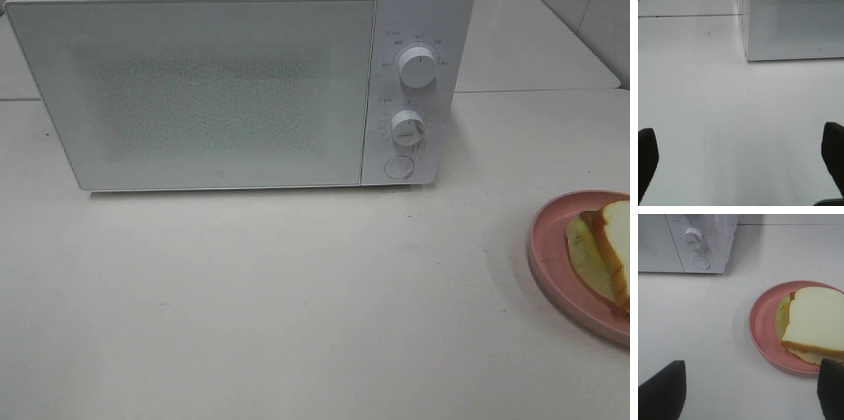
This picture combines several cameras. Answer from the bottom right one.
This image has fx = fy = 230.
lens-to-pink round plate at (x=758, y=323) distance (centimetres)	44.7
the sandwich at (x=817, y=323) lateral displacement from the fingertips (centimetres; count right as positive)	11.4
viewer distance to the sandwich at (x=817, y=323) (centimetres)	38.3
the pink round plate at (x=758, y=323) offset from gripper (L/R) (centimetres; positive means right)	2.0
